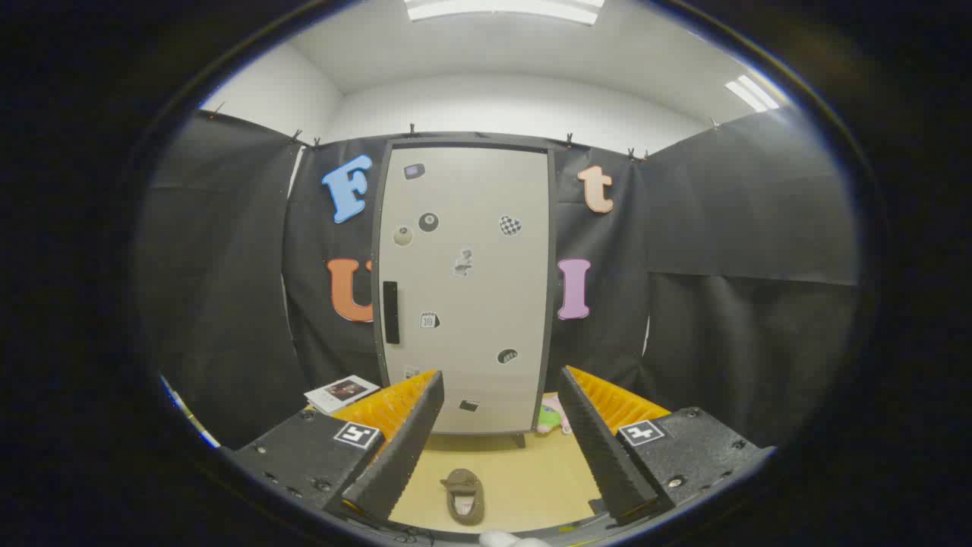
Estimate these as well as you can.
Euclidean the dark vertical handle at column 391, row 311–the shoe cabinet at column 465, row 289	166 mm
width across the shoe cabinet	359 mm
